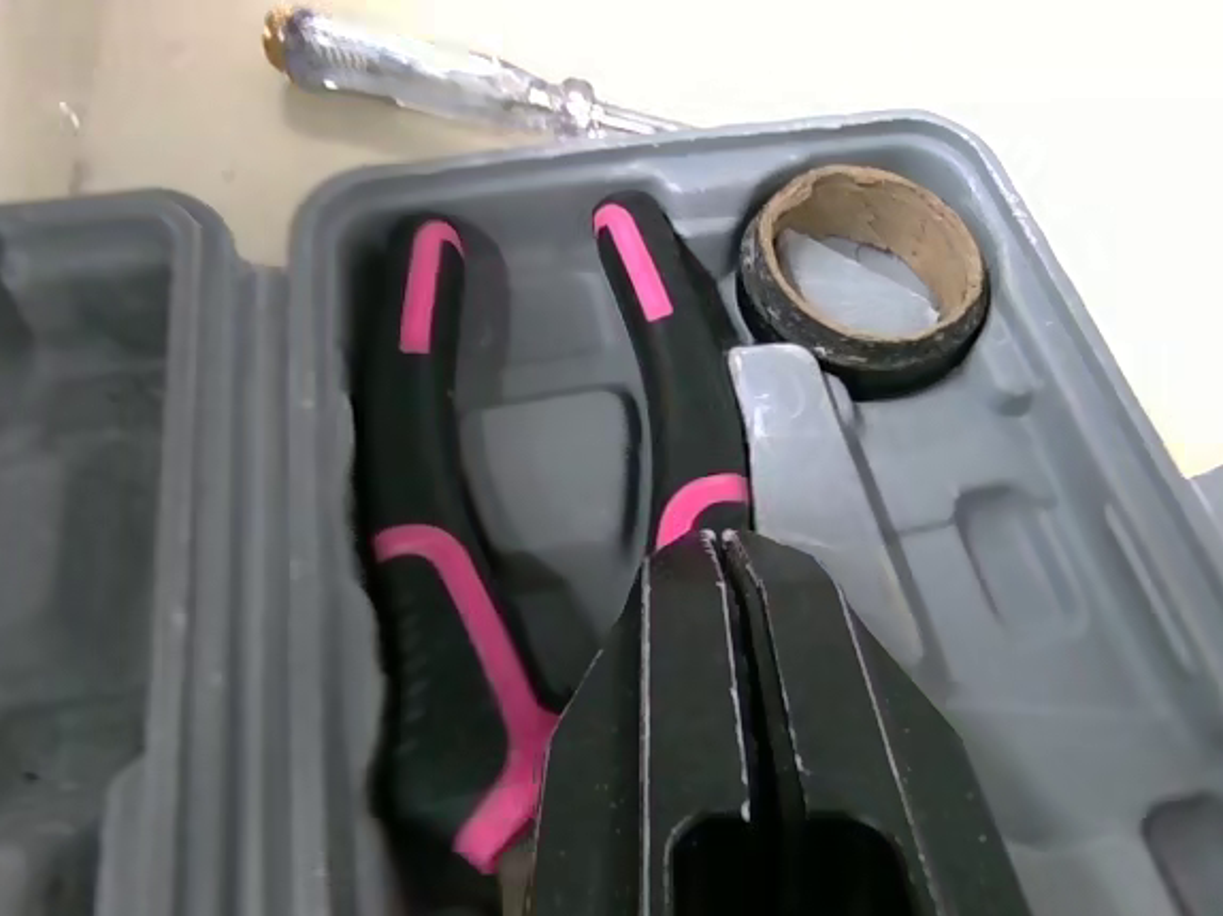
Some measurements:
<question>I need the width of the tape roll.</question>
<answer>1.5 inches.</answer>
<question>Report the depth value at the tape roll.</question>
<answer>5.5 inches.</answer>
